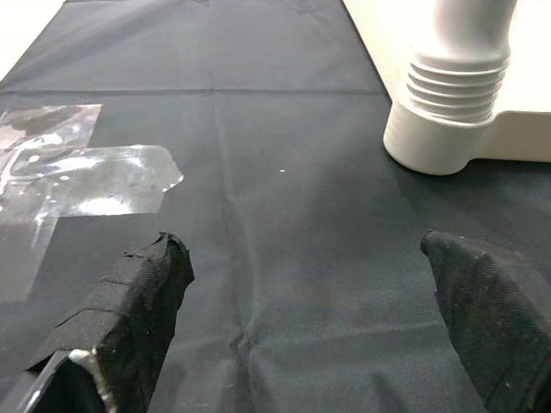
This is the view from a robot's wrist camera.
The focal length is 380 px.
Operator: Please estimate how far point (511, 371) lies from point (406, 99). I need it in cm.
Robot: 16.4 centimeters
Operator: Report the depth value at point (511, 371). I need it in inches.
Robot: 2.7 inches
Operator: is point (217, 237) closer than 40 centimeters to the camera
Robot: Yes
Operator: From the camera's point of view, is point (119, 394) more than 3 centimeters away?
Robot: Yes
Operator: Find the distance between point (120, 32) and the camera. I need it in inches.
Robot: 13.5 inches
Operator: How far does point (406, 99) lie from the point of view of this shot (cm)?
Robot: 20.3 centimeters
